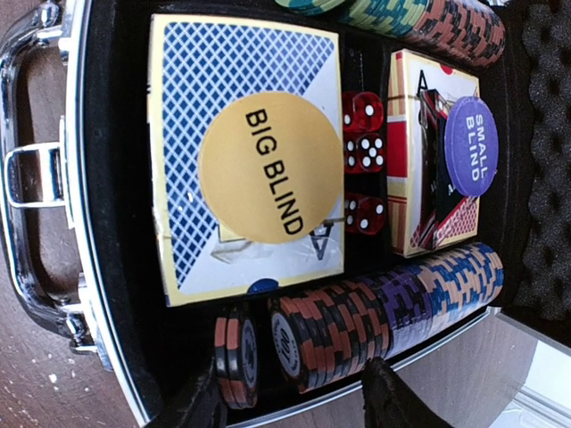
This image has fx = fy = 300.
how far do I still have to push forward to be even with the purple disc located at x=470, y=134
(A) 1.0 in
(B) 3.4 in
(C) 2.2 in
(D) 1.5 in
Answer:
(C) 2.2 in
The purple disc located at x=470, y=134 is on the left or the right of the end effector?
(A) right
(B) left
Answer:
(A) right
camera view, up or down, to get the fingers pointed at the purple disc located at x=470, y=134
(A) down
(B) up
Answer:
(B) up
